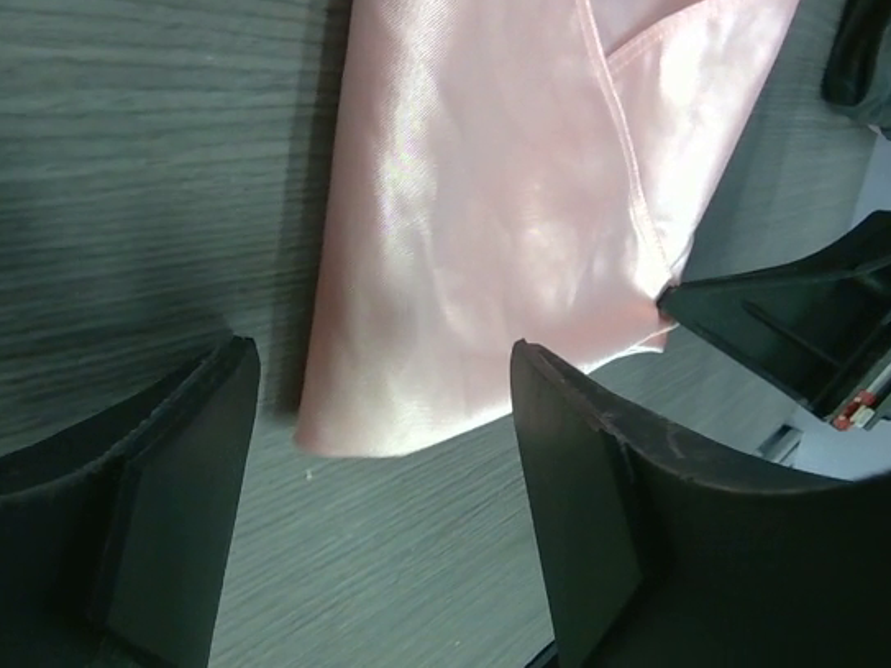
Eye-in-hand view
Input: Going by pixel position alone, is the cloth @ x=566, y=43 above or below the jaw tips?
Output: Above.
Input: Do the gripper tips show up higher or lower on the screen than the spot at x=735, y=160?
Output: Lower.
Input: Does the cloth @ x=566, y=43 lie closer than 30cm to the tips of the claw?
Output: Yes.
